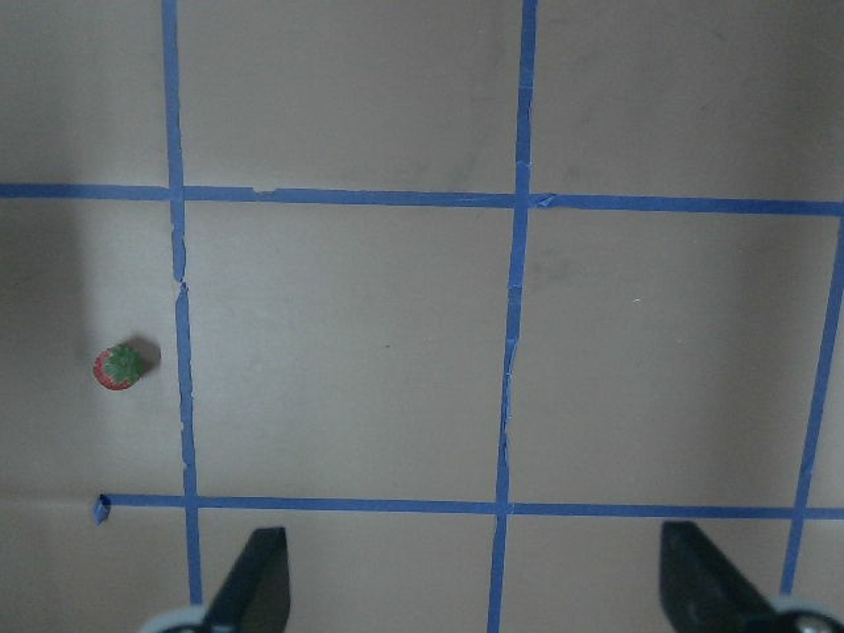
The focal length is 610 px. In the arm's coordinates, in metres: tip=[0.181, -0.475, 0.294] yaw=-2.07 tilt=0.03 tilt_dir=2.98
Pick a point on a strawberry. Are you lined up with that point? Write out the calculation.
Strawberry: pixel (119, 368)
Spot straight below the gripper: (439, 342)
Offset right in the picture ≈ -0.226 m
Offset up in the picture ≈ -0.008 m
Picture right, in the arm's axes = (cos(yaw), sin(yaw)) = (cos(-2.07), sin(-2.07)) = (-0.479, -0.878)
Picture up, in the arm's axes = (-sin(yaw), cos(yaw)) = (0.878, -0.479)
Move = offset right × picture right + offset up × picture up = -0.226 × (-0.479, -0.878) + (-0.008) × (0.878, -0.479) = (0.101, 0.202) m
New position = tip + move = (0.181, -0.475) + (0.101, 0.202) = (0.282, -0.273) m
Length of the move = √(0.101² + 0.202²) = 0.226 m
Lined up (within 0.02 m)? 0.226 ≥ 0.02, so no
